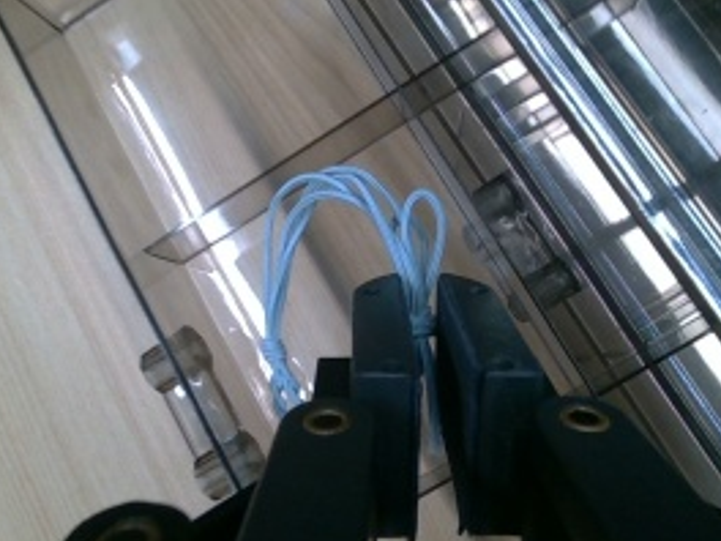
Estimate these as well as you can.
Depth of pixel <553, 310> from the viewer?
Around 19.6cm.
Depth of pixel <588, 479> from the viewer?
Around 5.9cm.
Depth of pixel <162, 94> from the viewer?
Around 22.7cm.
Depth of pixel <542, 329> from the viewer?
Around 19.6cm.
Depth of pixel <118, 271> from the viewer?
Around 21.9cm.
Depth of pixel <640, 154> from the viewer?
Around 20.1cm.
